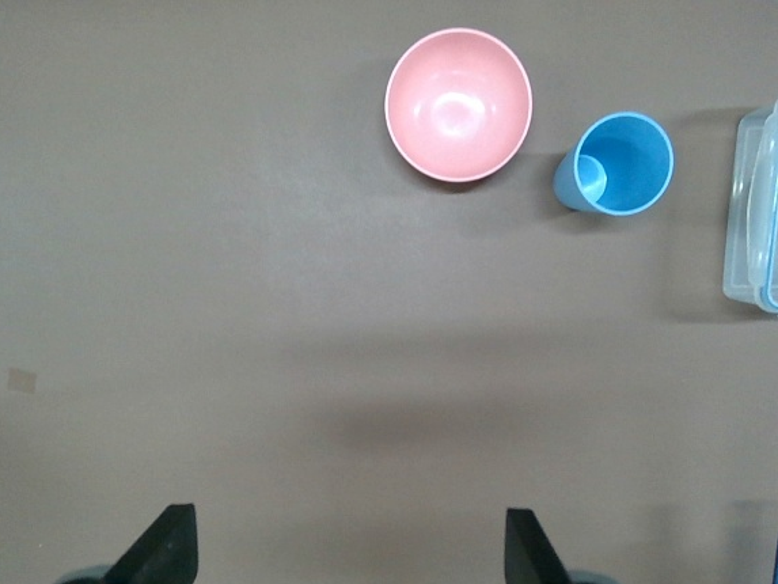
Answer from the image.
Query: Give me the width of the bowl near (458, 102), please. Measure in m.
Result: 0.136 m
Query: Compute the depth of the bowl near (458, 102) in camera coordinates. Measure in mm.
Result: 516 mm
